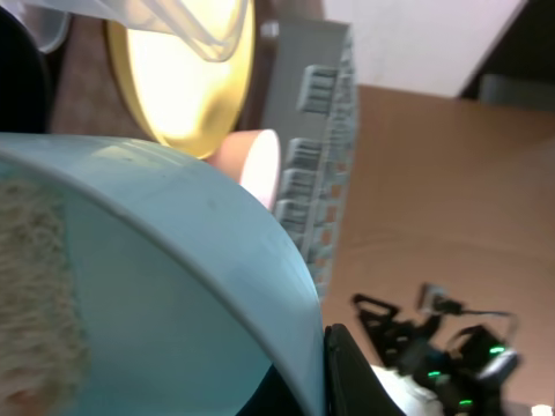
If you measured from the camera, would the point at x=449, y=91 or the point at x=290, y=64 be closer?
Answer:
point at x=290, y=64
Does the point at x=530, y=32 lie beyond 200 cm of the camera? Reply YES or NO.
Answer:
NO
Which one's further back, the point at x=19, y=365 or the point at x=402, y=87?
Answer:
point at x=402, y=87
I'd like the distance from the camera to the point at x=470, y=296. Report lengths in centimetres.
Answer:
99.7
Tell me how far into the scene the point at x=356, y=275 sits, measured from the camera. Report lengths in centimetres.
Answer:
107.5
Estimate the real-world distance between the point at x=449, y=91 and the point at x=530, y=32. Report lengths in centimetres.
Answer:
26.1
